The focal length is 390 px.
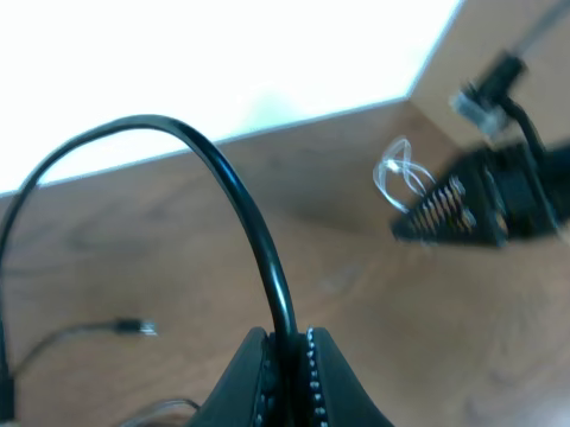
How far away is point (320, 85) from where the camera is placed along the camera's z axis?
28.47 inches

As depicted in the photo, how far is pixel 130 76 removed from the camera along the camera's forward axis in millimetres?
478

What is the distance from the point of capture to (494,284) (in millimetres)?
642

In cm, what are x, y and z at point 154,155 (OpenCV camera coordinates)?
(-20.3, -9.0, 60.6)

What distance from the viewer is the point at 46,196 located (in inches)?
20.15

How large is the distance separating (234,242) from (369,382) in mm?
256

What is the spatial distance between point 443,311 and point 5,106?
0.622 metres

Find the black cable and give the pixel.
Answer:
(246,203)

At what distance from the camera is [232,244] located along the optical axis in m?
0.546

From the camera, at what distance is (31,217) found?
1.600ft

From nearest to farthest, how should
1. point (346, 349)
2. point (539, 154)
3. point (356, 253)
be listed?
point (539, 154), point (346, 349), point (356, 253)

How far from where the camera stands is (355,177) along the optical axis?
71.5 centimetres

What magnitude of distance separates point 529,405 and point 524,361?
0.211 ft

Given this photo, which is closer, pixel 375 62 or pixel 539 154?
pixel 539 154

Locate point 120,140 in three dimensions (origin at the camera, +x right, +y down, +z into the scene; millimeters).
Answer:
(-232, -103, 546)

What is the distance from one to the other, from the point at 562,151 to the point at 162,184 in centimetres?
49.2

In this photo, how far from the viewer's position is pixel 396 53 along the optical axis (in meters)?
0.796

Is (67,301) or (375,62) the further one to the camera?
(375,62)
